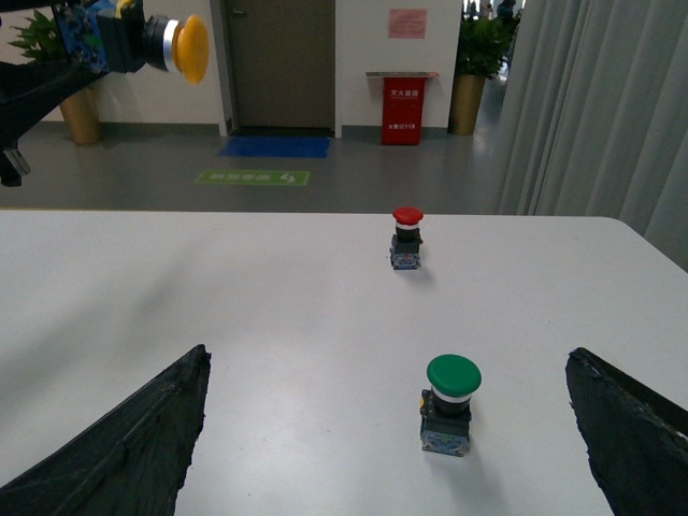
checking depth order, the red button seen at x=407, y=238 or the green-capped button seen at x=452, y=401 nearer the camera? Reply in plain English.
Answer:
The green-capped button is the nearer one.
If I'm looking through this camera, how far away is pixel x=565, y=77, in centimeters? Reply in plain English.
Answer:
That's 134 centimeters.
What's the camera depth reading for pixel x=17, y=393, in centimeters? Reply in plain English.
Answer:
Close to 38 centimeters.
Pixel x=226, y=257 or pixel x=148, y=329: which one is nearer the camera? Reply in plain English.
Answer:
Going with pixel x=148, y=329.
